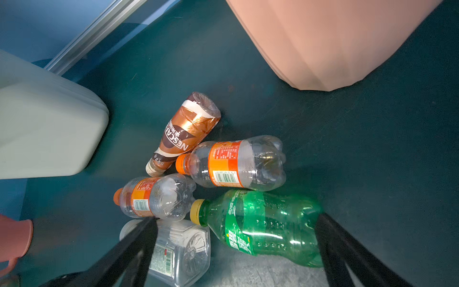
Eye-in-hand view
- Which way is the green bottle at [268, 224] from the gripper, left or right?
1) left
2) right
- 2
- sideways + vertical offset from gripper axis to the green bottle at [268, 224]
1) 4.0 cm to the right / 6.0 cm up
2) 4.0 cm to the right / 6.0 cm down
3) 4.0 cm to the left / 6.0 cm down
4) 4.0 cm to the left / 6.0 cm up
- 2
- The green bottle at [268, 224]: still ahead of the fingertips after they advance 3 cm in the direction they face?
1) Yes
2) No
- 1
